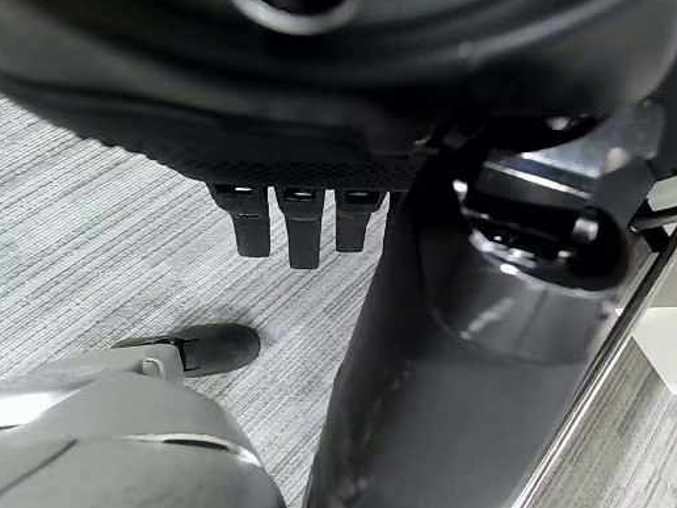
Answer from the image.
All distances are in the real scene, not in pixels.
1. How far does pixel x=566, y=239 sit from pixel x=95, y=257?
Roughly 0.642 meters.
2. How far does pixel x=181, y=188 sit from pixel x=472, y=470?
Roughly 0.632 meters.
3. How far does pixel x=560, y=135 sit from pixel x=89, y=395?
Roughly 0.148 meters.
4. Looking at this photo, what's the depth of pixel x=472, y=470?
Pixel x=472, y=470 sits about 0.066 meters away.
